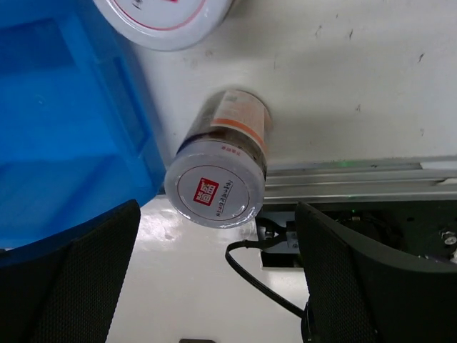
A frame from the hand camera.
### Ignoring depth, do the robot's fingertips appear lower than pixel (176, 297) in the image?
No.

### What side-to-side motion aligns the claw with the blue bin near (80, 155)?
149 mm to the left, approximately.

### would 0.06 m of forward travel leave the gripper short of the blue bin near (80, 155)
Yes.

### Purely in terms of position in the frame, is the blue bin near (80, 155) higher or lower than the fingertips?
In the frame, the blue bin near (80, 155) appears higher than the fingertips.

